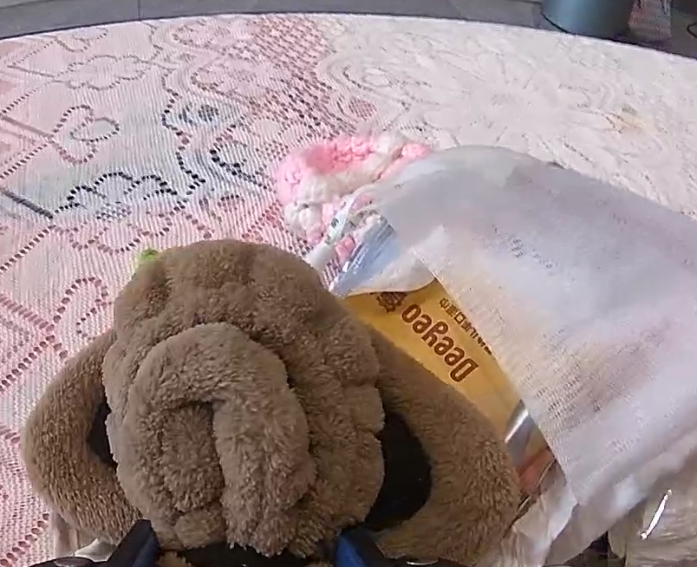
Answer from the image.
1. Depth comparison between point (54,58) and point (375,337): which is farther?
Point (54,58).
2. Seen from the camera, which is farther off, point (62,25) or point (425,421)?
Point (62,25).
3. Give me the range from the camera to point (116,286).
25.8 cm.
4. Please give distance of point (425,421) from point (116,286).
15.4 cm.
5. Length of the straight line joining point (18,491) and point (62,25)?
137.8 cm.
6. how far away is point (18,491) from the camera in this shot
19.0 cm.
7. From where this photo was taken, how far away is point (475,264)?
18.6 cm.
